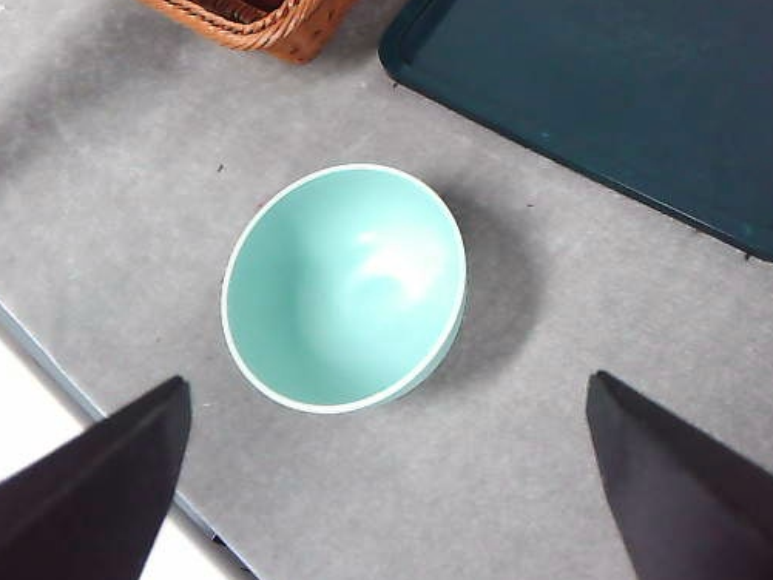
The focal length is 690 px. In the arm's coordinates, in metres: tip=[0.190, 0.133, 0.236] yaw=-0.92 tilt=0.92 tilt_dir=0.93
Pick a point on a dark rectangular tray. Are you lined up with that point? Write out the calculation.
Dark rectangular tray: pixel (637, 54)
Spot straight below the gripper: (556, 525)
Offset right in the picture ≈ 0.071 m
Offset up in the picture ≈ 0.232 m
Picture right, in the arm's axes = (cos(yaw), sin(yaw)) = (cos(-0.92), sin(-0.92)) = (0.606, -0.796)
Picture up, in the arm's axes = (-sin(yaw), cos(yaw)) = (0.796, 0.606)
Move = offset right × picture right + offset up × picture up = 0.071 × (0.606, -0.796) + 0.232 × (0.796, 0.606) = (0.228, 0.084) m
New position = tip + move = (0.190, 0.133) + (0.228, 0.084) = (0.418, 0.217) m
Length of the move = √(0.228² + 0.084²) = 0.243 m
Lined up (within 0.02 m)? 0.243 ≥ 0.02, so no
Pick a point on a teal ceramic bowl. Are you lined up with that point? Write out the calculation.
Teal ceramic bowl: pixel (344, 287)
Spot straight below the gripper: (556, 525)
Offset right in the picture ≈ -0.098 m
Offset up in the picture ≈ 0.120 m
Picture right, in the arm's axes = (cos(yaw), sin(yaw)) = (cos(-0.92), sin(-0.92)) = (0.606, -0.796)
Picture up, in the arm's axes = (-sin(yaw), cos(yaw)) = (0.796, 0.606)
Move = offset right × picture right + offset up × picture up = -0.098 × (0.606, -0.796) + 0.120 × (0.796, 0.606) = (0.036, 0.151) m
New position = tip + move = (0.190, 0.133) + (0.036, 0.151) = (0.226, 0.284) m
Length of the move = √(0.036² + 0.151²) = 0.155 m
Lined up (within 0.02 m)? 0.155 ≥ 0.02, so no
